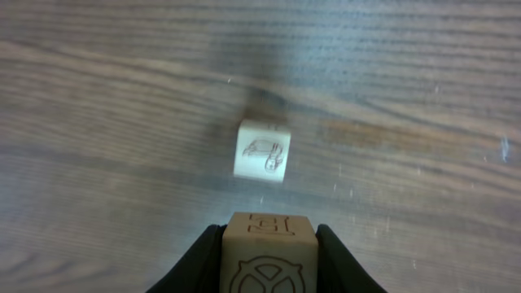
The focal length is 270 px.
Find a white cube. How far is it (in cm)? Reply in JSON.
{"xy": [263, 137], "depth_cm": 15.3}
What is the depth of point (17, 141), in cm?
18.8
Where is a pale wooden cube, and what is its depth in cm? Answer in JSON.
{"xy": [270, 243], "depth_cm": 7.8}
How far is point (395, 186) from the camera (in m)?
0.19
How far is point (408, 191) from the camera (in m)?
0.19
